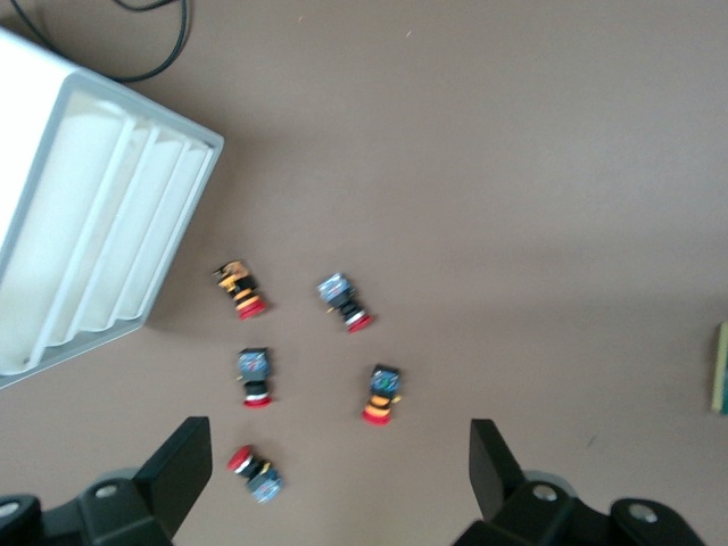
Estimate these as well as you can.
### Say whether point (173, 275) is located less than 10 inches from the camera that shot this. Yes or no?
No

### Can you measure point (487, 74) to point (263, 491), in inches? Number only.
25.1

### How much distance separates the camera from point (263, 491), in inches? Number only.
24.3

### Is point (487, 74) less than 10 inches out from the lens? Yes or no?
No

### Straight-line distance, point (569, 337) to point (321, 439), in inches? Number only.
14.7

